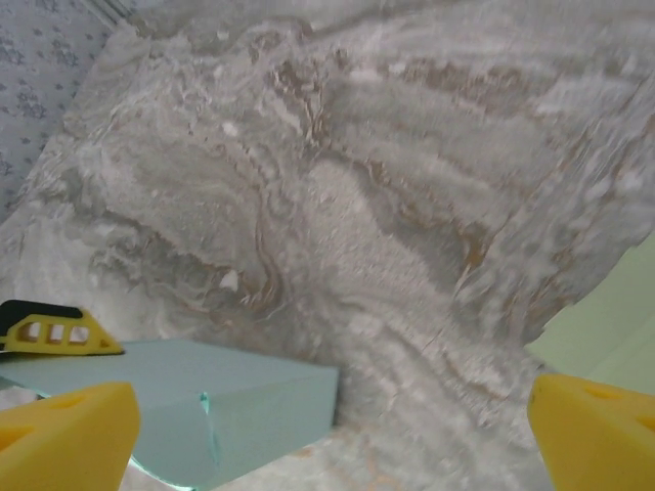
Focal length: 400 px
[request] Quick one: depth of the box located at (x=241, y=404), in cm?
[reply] 17.7 centimetres
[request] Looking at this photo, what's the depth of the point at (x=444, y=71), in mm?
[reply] 321 millimetres
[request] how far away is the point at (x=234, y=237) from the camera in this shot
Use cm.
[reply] 36.1 centimetres
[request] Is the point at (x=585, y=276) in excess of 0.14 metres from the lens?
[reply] yes
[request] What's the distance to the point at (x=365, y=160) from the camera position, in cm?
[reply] 32.4 centimetres
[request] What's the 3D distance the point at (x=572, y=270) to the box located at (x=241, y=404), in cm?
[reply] 19.0 centimetres
